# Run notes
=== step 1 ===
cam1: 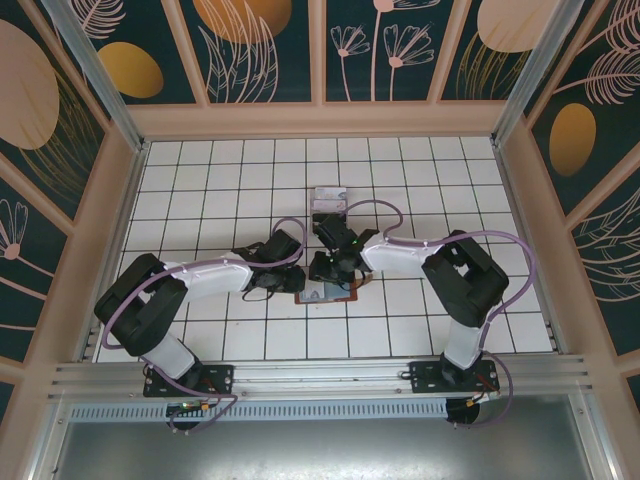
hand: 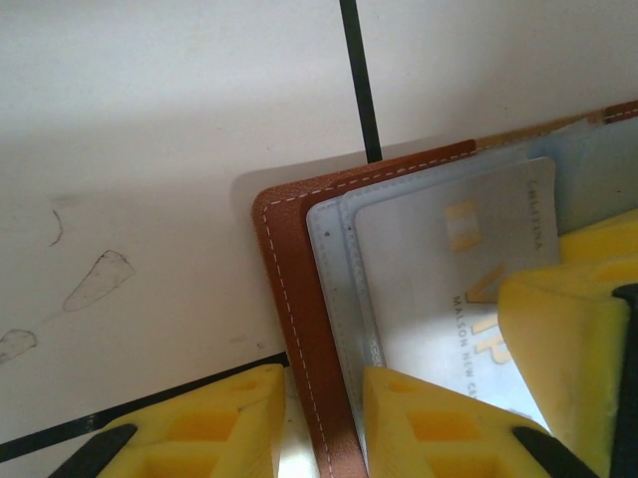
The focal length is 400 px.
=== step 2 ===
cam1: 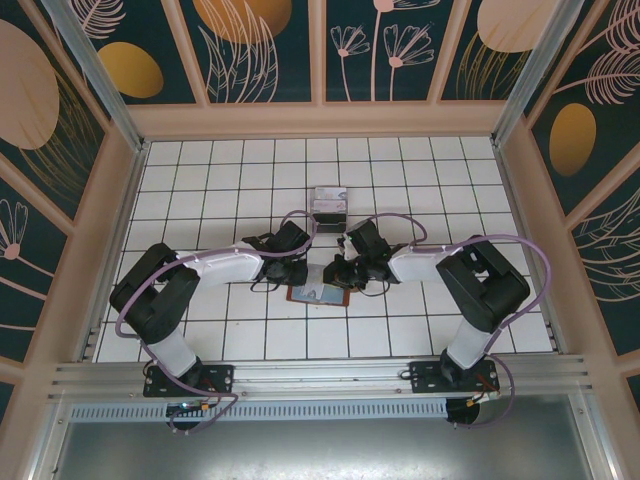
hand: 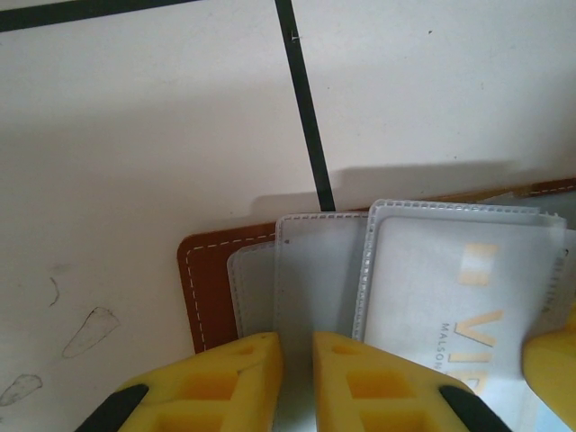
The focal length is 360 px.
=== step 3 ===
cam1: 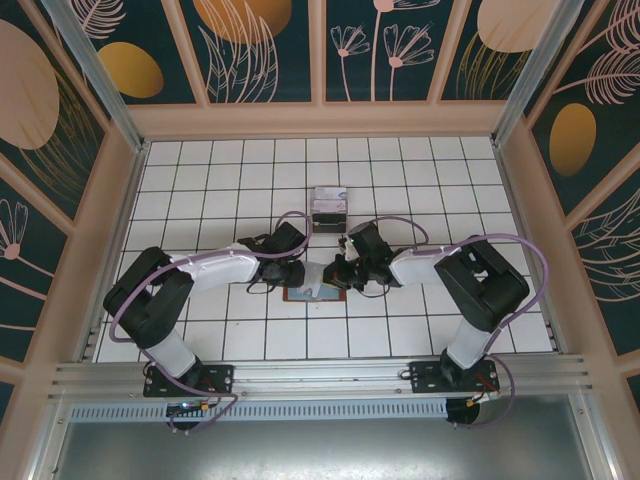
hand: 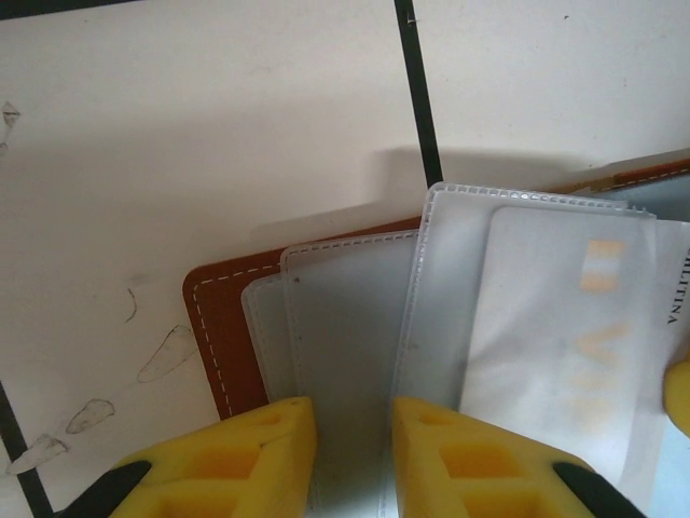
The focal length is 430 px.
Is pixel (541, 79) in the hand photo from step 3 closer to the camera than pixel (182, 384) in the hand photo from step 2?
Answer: no
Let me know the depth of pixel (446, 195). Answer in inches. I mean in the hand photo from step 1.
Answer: 3.6
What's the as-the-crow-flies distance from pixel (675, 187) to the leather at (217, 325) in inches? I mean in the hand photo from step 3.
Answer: 4.5
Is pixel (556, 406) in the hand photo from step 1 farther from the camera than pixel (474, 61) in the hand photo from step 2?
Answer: no
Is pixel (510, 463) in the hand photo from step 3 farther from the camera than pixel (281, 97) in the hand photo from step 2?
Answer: no
